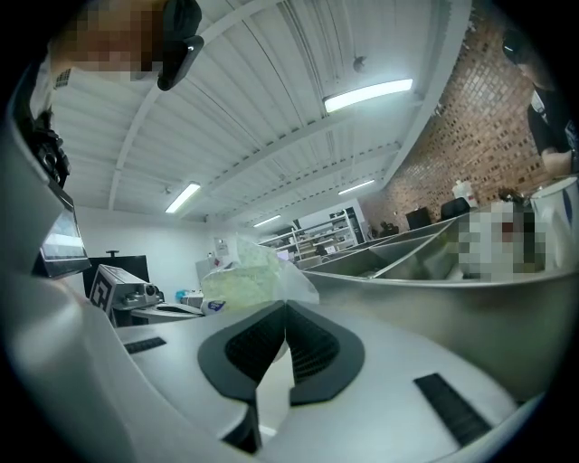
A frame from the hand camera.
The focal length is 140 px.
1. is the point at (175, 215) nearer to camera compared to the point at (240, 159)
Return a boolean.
False
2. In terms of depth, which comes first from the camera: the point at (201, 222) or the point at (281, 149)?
The point at (281, 149)
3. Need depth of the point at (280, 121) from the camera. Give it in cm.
154 centimetres
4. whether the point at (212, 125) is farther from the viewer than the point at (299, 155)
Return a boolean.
False
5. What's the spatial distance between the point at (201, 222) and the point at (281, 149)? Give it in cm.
308 centimetres
